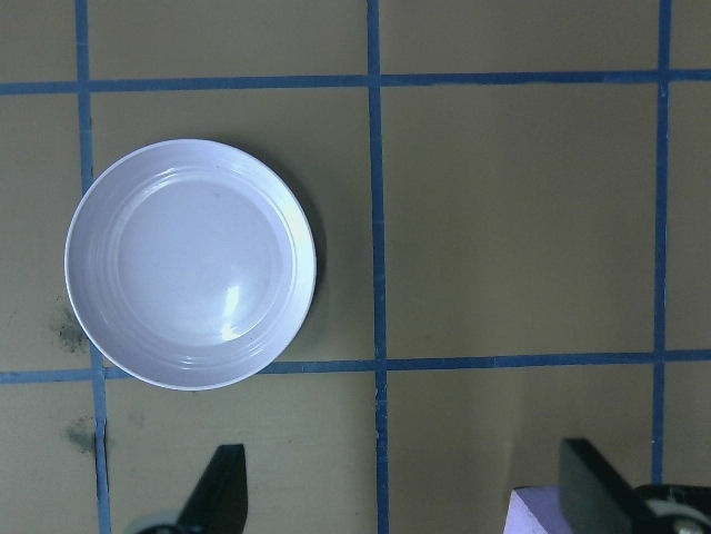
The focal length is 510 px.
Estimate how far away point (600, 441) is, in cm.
44.6
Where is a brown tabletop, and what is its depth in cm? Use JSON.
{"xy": [511, 223], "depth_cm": 43.5}
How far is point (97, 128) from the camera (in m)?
0.426
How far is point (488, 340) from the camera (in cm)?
44.0
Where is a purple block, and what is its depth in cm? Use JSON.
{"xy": [546, 514], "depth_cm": 40.1}
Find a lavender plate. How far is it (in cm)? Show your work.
Position in the image: (190, 264)
Endpoints: (63, 264), (316, 264)
Apparent size = 316 − 63 = 253 px
Real size ≈ 19.9 cm
Distance from the camera = focal length × real size / apparent size = 510 × 19.9 / 253 = 40.1 cm
